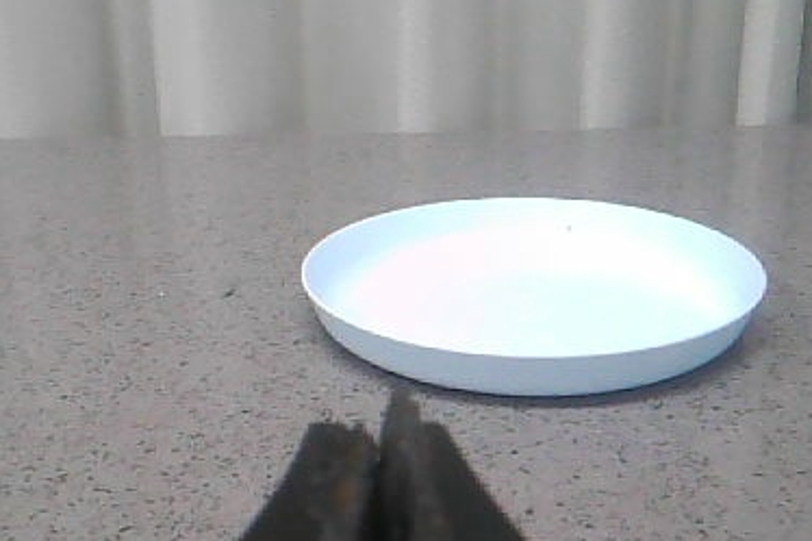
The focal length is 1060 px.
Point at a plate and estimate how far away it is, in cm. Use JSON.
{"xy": [530, 294], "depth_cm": 45.8}
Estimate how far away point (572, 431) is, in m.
0.343
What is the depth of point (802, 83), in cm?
75.9
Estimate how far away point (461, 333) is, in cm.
41.9
